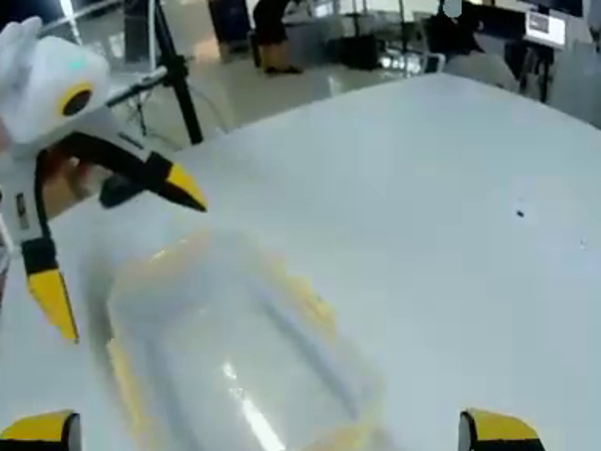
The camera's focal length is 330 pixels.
Give me the range from the camera to point (39, 312). Answer in centimetres. Answer in JSON. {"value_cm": 28.7}
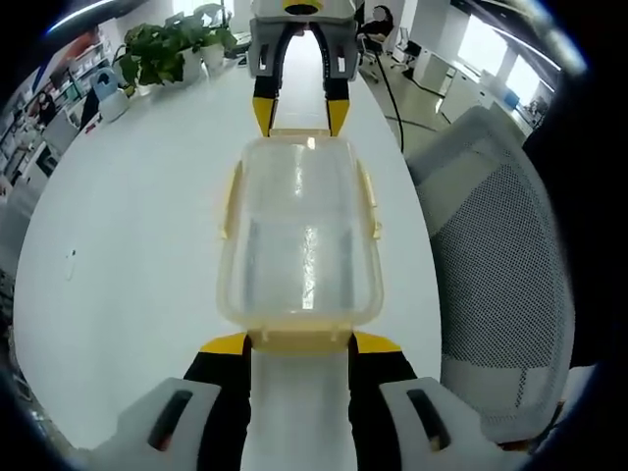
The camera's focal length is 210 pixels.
Give me the range from the camera to point (224, 327). Answer in centimetres. Answer in JSON. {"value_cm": 18.8}
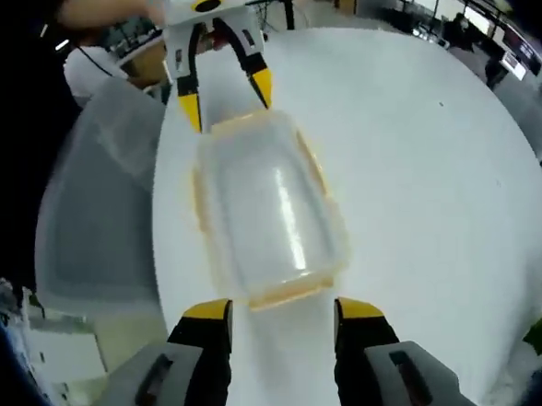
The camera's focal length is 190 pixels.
Give me the range from the camera to point (230, 282). Answer in centimetres. Answer in JSON. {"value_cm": 20.8}
